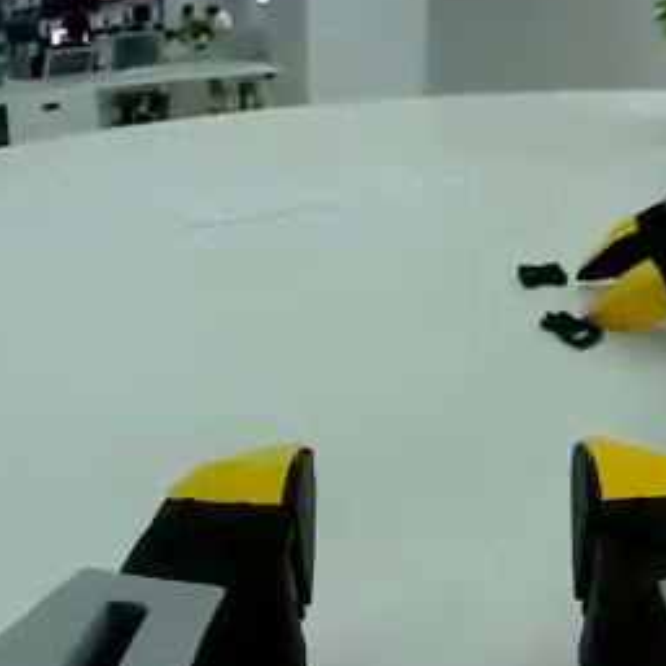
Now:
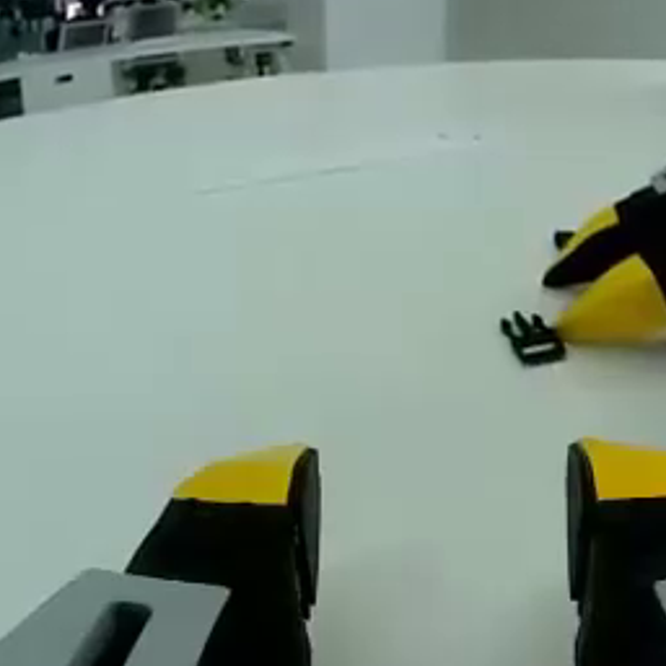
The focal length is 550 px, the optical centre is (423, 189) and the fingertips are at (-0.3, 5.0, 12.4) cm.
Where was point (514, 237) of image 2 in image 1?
[497, 260]
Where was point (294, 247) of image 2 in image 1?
[285, 277]
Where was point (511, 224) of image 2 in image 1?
[497, 250]
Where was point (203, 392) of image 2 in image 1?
[203, 406]
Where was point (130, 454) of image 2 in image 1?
[126, 465]
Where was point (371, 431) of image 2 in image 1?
[368, 446]
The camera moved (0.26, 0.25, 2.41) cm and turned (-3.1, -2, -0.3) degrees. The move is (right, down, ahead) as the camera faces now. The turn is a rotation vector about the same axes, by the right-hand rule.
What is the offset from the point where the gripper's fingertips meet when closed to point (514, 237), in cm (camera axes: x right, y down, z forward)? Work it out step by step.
Match in image 1: (497, 260)
Lens distortion: small
Corrected for the turn = (497, 260) rotated by (3.1, 2, 0.3) degrees = (516, 231)
Shift in y = 231 - 237 = -6 px, too small to triangulate
Depth by eye ≈ 30.4 cm
Right of the camera = (x - centre x) · depth / focal length = (514 - 423) · 30.4 / 550 = 5.0 cm
Down from the camera = (y - centre y) · depth / focal length = (237 - 189) · 30.4 / 550 = 2.7 cm
From the fingertips = (right, down, depth) - fingertips = (5.0, 2.7, 30.4) - (-0.3, 5.0, 12.4) = (5.3, -2.3, 18.0) cm
Between the fingers? no
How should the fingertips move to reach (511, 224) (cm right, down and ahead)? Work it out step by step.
Match in image 1: (497, 250)
Lens distortion: small
Corrected for the turn = (497, 250) rotated by (3.1, 2, 0.3) degrees = (516, 221)
Shift in x = 516 - 511 = 5 px, too small to triangulate
Depth by eye ≈ 32.2 cm
Right of the camera = (x - centre x) · depth / focal length = (511 - 423) · 32.2 / 550 = 5.2 cm
Down from the camera = (y - centre y) · depth / focal length = (224 - 189) · 32.2 / 550 = 2.0 cm
From the fingertips = (right, down, depth) - fingertips = (5.2, 2.0, 32.2) - (-0.3, 5.0, 12.4) = (5.5, -3.0, 19.8) cm
Between the fingers? no
